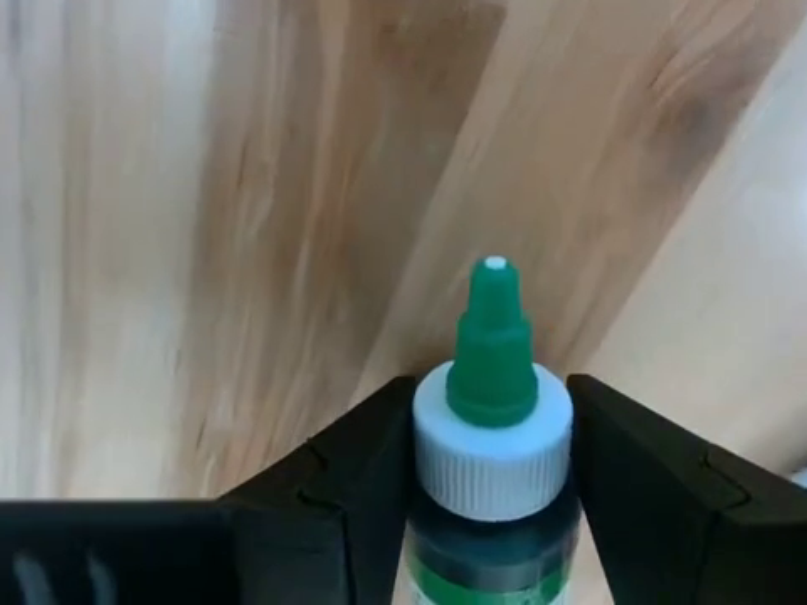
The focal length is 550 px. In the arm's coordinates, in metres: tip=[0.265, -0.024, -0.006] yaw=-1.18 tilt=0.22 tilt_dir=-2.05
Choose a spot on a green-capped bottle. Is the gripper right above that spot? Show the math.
Green-capped bottle: pixel (490, 412)
Spot straight below the gripper: (495, 402)
Error right in the image ≈ -0.006 m
Error up in the image ≈ 0.014 m
Image right, in the arm's axes = (cos(yaw), sin(yaw)) = (cos(-1.18), sin(-1.18)) = (0.381, -0.925)
Image up, in the arm's axes = (-sin(yaw), cos(yaw)) = (0.925, 0.381)
Move = error right × image right + error up × image up = -0.006 × (0.381, -0.925) + 0.014 × (0.925, 0.381) = (0.011, 0.011) m
Goal = tip + move = (0.265, -0.024) + (0.011, 0.011) = (0.276, -0.013) m
Distance to move = √(0.011² + 0.011²) = 0.016 m
Lined up (within 0.02 m)? 0.016 < 0.02, so yes
